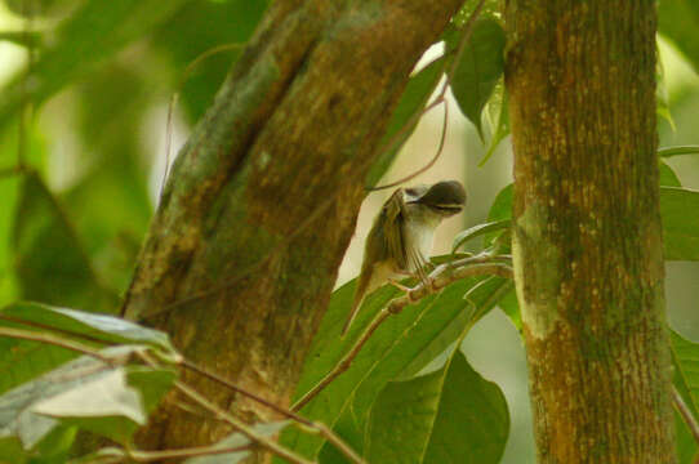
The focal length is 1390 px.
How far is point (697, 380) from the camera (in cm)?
72.1
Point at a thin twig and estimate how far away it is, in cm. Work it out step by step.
Position in the image: (408, 299)
Opposite edges: (292, 407), (506, 258)
Size in pixels = √((506 − 292)² + (407 − 258)²) = 261 px
True size ≈ 13.4 cm
Distance from the camera = focal length × true size ÷ size in pixels = 1390 × 13.4 ÷ 261 = 71.4 cm
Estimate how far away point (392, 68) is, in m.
0.58
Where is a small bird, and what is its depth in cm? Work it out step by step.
Position in the image: (404, 236)
Opposite edges: (342, 334), (448, 181)
Size in pixels = √((448 − 342)² + (334 − 181)²) = 186 px
True size ≈ 11.4 cm
Distance from the camera = focal length × true size ÷ size in pixels = 1390 × 11.4 ÷ 186 = 85.2 cm
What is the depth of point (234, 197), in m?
0.56
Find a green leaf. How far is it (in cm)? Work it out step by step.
Position in the image: (381, 348)
Opposite edges: (283, 436), (499, 279)
Size in pixels = √((499 − 283)² + (436 − 279)²) = 267 px
True size ≈ 14.7 cm
Distance from the camera = focal length × true size ÷ size in pixels = 1390 × 14.7 ÷ 267 = 76.5 cm
